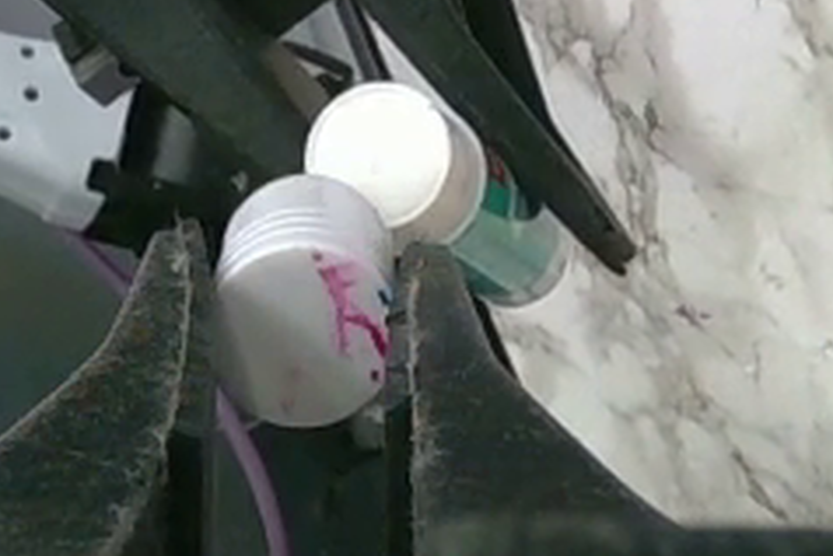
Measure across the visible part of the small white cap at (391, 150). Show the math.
Real size ≈ 2.2 cm
Endpoints: (330, 102), (473, 215)
Size in the image = √((473 − 330)² + (215 − 102)²) = 182 px
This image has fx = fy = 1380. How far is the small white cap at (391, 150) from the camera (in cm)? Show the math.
Distance from the camera = focal length × real size / size in the image = 1380 × 2.2 / 182 = 16.7 cm
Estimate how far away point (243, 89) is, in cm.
19.1
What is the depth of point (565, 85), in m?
0.604
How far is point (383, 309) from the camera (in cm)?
12.9
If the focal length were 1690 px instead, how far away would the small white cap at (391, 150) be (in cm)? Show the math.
Distance from the camera = focal length × real size / size in the image = 1690 × 2.2 / 182 = 20.4 cm
